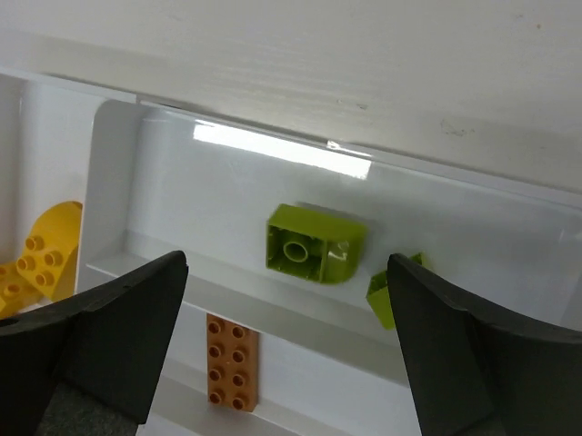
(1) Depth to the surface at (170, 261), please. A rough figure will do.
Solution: Around 13 cm.
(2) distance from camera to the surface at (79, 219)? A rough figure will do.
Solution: 22 cm or so.
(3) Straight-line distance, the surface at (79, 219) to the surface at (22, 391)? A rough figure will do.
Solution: About 18 cm.
